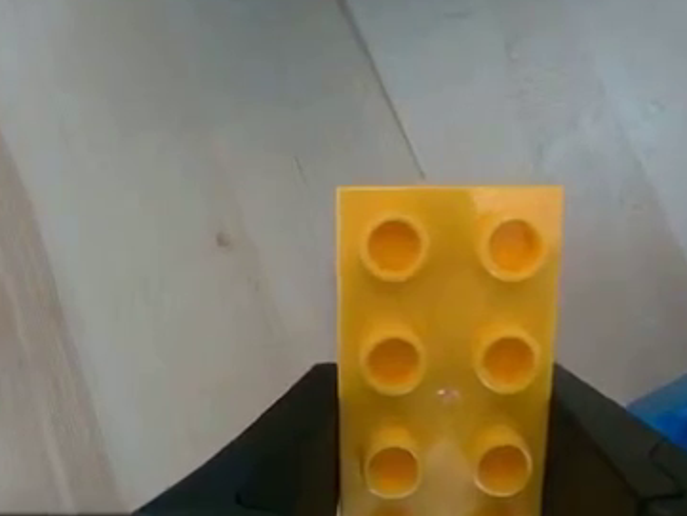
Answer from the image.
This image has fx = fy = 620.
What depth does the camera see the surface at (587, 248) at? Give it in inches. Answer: 5.1
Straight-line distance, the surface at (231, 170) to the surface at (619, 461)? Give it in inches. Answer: 4.3
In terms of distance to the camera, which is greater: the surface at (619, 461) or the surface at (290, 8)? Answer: surface at (290, 8)
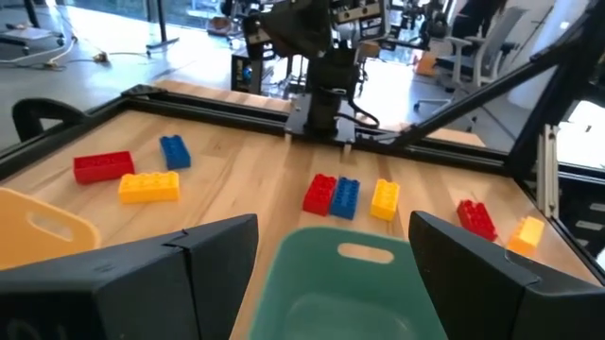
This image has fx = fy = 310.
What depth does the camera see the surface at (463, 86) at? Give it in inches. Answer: 124.2
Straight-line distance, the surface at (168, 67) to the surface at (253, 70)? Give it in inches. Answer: 71.8
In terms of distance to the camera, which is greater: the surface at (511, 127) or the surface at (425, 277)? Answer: surface at (511, 127)
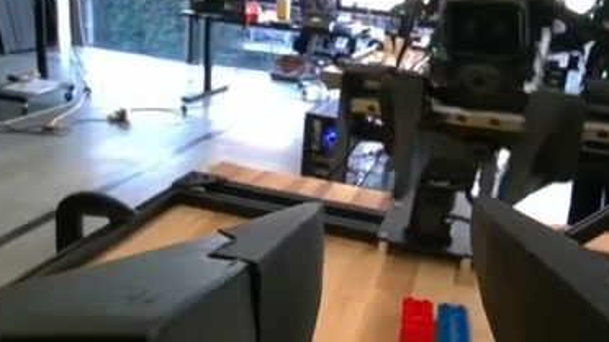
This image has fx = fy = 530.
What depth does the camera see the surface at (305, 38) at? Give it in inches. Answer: 167.6
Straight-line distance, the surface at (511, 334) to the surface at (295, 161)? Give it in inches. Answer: 130.7
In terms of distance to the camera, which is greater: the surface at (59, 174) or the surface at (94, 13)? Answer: surface at (94, 13)
